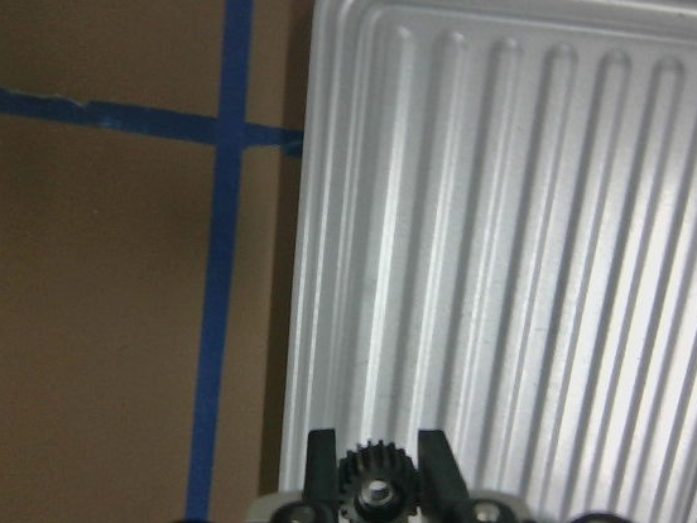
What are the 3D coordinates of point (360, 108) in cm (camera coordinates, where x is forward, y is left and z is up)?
(21.8, -0.4, 5.7)

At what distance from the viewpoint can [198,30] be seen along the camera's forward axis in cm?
21.2

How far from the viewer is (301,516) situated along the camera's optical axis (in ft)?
0.364

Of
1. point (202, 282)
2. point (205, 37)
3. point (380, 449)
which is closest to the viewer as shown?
point (380, 449)

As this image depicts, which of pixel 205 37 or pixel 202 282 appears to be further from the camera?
pixel 202 282

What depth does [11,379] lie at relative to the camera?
0.241 metres

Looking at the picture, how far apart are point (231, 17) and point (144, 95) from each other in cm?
4.3

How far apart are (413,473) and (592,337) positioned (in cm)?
14.0

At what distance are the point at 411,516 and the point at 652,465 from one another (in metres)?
0.186

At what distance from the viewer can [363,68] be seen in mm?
213

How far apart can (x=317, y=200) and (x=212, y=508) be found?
145 millimetres

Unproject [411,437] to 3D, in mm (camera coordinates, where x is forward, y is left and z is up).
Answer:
(252, -27, -75)

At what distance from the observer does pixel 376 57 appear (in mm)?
213

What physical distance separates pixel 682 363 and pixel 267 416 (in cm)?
17.6

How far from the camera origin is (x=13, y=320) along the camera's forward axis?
0.235m

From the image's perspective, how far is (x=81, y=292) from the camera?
0.765 feet

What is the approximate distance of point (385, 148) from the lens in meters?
0.223

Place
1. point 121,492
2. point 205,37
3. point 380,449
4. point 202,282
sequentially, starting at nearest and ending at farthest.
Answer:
point 380,449 → point 205,37 → point 202,282 → point 121,492

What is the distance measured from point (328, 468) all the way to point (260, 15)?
0.521 ft

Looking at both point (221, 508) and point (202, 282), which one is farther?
point (221, 508)

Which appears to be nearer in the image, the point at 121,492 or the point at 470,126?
the point at 470,126

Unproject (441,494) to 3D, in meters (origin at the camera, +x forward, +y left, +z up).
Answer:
(0.121, -0.019, -0.048)

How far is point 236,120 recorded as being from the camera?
0.721 feet
